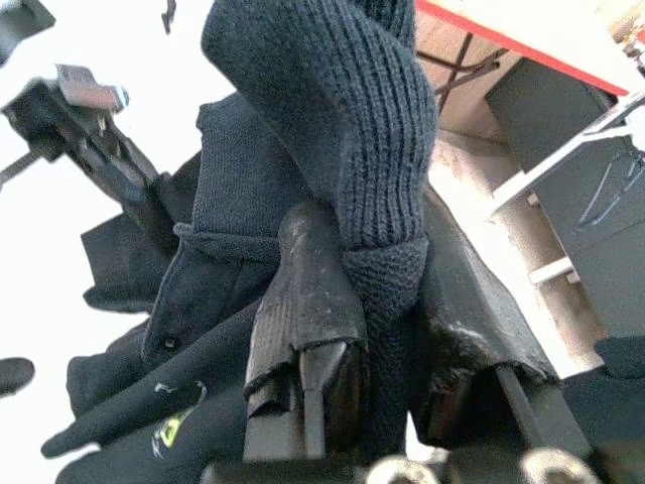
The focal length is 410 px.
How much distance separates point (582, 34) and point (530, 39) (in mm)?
253

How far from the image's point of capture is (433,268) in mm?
60

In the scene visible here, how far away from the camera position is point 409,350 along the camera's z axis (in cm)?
6.2

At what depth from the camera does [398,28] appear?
0.201 feet

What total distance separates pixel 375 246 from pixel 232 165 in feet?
0.246

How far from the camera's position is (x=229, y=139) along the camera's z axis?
12.2 centimetres

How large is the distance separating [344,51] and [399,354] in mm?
45

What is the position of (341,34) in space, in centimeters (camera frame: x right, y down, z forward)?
(0.2, -2.8, 5.6)

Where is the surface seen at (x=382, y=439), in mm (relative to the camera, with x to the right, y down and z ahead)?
(9, 33, 66)

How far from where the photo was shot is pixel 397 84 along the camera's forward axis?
58 millimetres

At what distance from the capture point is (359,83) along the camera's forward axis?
5.7cm

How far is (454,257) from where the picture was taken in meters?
0.062

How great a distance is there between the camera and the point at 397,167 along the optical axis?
5.9 centimetres

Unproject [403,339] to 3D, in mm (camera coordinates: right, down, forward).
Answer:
(12, 15, 61)

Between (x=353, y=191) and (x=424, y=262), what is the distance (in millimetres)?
15

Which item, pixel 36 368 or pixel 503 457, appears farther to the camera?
pixel 36 368

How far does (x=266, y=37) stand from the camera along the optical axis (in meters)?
0.061

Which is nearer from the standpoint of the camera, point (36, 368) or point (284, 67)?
point (284, 67)

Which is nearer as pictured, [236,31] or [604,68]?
[236,31]

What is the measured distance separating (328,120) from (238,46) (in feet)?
0.061
